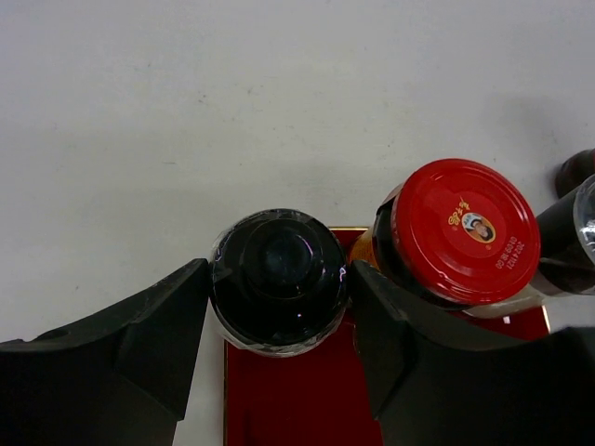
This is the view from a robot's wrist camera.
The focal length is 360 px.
I want to know how far the surface at (83, 390) is from the surface at (410, 47). (Unit: centimeters) That's roughly 40.5 cm.
I want to know how far the surface at (308, 26) is from the surface at (177, 112). (Unit: centimeters) That's roughly 16.2 cm.
I want to know how far the surface at (297, 367) is from the surface at (429, 176). (Unit: centimeters) That's roughly 16.4 cm.
What is the depth value of the surface at (308, 26)? (Unit: centimeters) Somewhere near 36.0 cm.
What's the z-distance of the surface at (576, 123) from the camera? (Unit: centimeters) Maybe 36.5 cm.
The surface at (429, 176) vs the surface at (177, 112): is the first one nearer the camera? (yes/no) Yes.
the depth at the surface at (297, 367)? (Unit: centimeters) Maybe 25.4 cm.
The surface at (83, 390) or the surface at (410, 47), farther from camera? Probably the surface at (410, 47).
